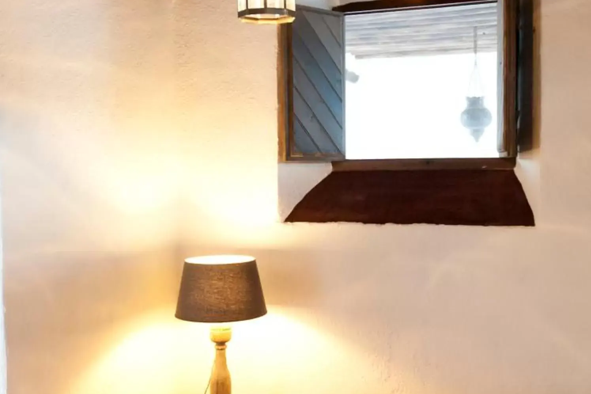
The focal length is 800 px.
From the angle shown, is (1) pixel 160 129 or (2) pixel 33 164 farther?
(1) pixel 160 129

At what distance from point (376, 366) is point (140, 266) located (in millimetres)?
1150

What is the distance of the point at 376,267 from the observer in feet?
11.6

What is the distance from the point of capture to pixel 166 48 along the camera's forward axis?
3.78m

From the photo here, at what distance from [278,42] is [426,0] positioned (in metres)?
0.71

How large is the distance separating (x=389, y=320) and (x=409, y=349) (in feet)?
0.50

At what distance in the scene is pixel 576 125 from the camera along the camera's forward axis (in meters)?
3.18

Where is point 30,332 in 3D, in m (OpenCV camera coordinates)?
(-0.99, 0.51, 3.01)

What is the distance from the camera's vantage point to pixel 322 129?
369 centimetres

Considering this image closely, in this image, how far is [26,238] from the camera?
2995 millimetres

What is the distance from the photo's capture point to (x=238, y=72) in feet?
12.2

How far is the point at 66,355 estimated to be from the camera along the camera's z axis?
10.4ft

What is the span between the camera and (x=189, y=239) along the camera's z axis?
3.85 meters

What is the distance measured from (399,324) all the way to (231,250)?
2.86ft

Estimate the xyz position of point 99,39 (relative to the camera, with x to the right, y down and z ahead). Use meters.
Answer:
(-0.81, -0.65, 3.36)

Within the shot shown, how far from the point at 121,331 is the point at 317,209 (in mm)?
1018

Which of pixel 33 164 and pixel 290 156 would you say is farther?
pixel 290 156

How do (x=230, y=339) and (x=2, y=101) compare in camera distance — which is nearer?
(x=2, y=101)

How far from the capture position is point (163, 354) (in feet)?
12.3

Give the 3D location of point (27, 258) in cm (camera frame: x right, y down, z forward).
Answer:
(-100, 23, 300)

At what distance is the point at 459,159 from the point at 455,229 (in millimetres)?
318
